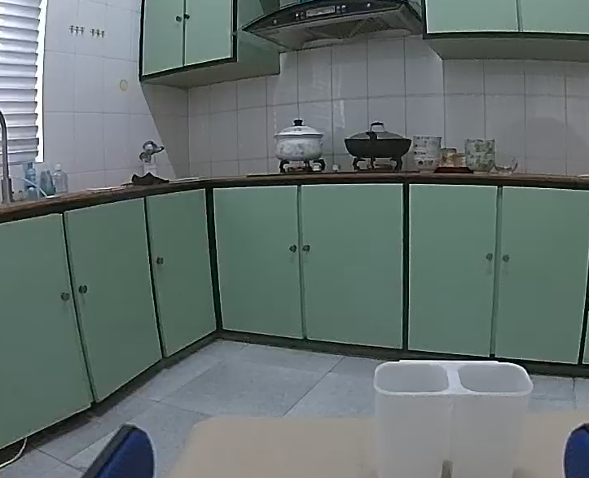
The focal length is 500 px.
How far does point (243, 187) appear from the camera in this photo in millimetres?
2254

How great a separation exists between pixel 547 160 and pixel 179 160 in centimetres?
203.6

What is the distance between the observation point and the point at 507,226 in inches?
68.75

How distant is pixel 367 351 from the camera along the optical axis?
2.106 m

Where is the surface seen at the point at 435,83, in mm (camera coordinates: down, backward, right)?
(-777, -2312, 669)

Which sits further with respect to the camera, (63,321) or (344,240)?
(344,240)

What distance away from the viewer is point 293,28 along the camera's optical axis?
2.225 meters

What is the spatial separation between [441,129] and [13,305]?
1.990m

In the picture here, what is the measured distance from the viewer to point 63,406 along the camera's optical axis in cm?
152.9

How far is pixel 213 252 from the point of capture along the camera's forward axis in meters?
2.382

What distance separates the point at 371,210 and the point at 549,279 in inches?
29.53

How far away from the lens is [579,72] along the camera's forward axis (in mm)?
1981

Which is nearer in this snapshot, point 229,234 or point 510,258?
point 510,258

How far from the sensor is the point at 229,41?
90.19 inches

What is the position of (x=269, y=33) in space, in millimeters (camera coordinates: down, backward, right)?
(-997, -2294, -143)

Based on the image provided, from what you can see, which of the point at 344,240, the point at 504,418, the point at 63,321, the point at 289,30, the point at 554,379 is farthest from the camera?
the point at 289,30

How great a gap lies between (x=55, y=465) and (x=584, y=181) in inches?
80.16

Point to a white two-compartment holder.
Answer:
(451, 427)
